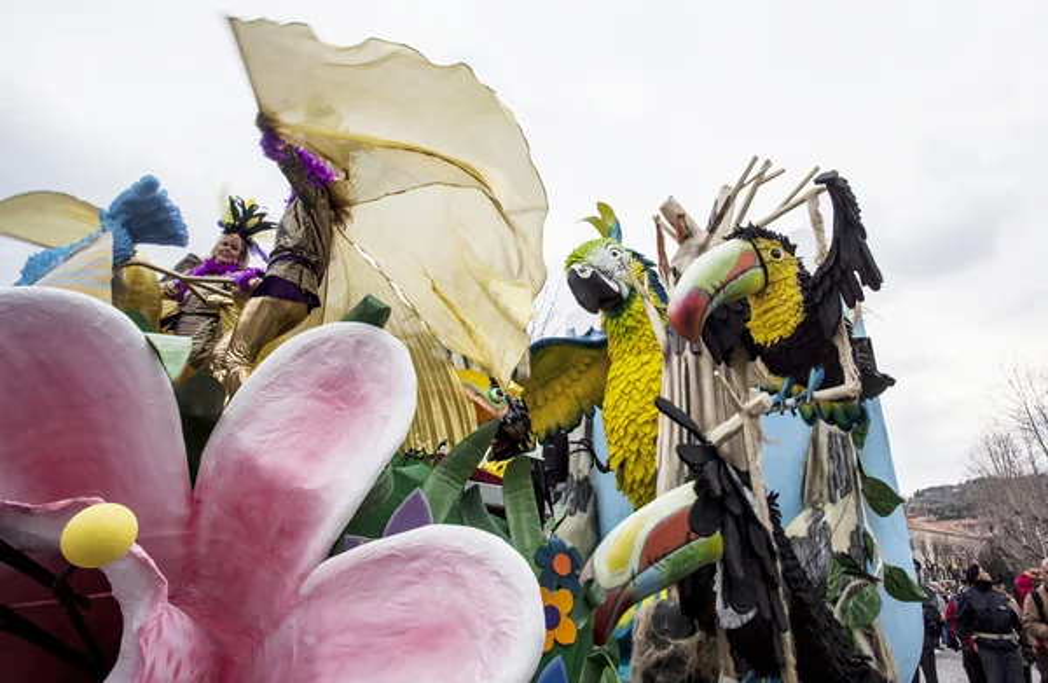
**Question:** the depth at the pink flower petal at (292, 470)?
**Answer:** 3.66 m.

